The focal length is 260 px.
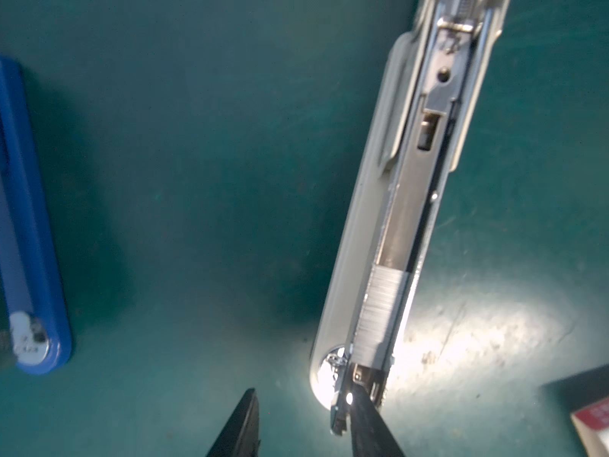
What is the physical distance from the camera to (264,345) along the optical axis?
129mm

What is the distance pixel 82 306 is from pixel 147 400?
0.204 ft

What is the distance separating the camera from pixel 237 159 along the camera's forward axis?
12.2 cm

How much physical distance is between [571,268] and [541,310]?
2.0 cm

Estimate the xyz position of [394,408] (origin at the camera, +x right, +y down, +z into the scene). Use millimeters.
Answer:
(45, 83, 123)

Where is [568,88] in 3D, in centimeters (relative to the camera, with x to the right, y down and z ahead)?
(10.2, -5.0, 10.3)

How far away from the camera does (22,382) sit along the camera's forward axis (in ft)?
0.498

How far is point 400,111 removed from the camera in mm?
93

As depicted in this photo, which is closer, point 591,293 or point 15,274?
point 591,293

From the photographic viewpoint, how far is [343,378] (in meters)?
0.097

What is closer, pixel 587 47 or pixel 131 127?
pixel 587 47

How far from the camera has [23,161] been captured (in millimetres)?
128

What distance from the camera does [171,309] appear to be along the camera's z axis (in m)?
0.134

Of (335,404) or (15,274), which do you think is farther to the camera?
(15,274)

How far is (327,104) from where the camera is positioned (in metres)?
0.115

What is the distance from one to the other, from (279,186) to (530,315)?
12.3cm
